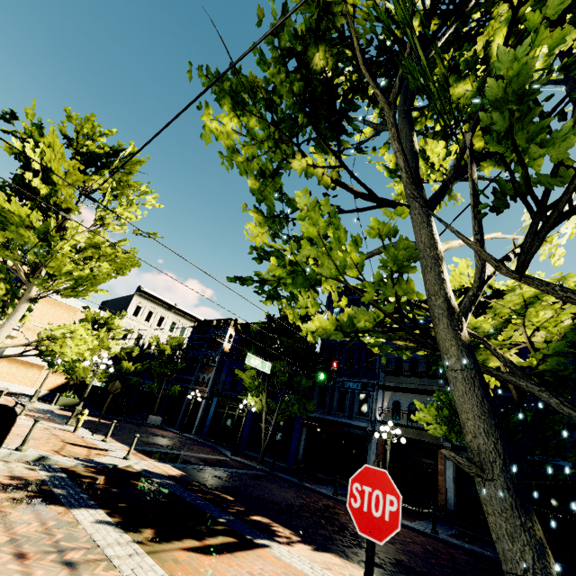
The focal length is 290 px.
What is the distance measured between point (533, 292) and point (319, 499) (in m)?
13.4

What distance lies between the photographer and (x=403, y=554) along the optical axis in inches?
316

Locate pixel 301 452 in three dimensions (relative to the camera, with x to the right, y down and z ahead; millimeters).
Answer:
(915, 11513, 20188)

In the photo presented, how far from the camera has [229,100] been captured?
3.09 meters

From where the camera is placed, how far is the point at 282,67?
2.62 metres

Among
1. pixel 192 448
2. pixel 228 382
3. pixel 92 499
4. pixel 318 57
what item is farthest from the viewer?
pixel 228 382

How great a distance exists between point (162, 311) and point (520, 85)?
39.9 metres

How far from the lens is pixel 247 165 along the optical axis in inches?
138

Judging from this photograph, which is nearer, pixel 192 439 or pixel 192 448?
pixel 192 448

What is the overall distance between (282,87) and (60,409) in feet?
88.6

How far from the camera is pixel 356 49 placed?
232 cm

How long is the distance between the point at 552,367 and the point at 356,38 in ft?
9.75

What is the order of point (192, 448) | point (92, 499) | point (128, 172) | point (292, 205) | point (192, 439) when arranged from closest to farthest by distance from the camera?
point (292, 205)
point (92, 499)
point (128, 172)
point (192, 448)
point (192, 439)

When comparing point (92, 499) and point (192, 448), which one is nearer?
point (92, 499)

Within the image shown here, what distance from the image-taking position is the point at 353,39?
7.51 feet

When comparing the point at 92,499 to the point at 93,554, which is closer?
the point at 93,554

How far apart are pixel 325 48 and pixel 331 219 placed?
4.47 feet

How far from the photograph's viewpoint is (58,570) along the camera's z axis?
12.5 ft

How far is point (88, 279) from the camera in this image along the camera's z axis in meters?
9.65

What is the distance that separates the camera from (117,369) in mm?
25047

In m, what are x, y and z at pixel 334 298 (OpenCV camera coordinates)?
(0.46, 0.10, 2.84)

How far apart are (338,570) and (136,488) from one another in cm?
554

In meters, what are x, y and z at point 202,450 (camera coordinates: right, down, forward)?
(-5.58, 10.54, 18.69)
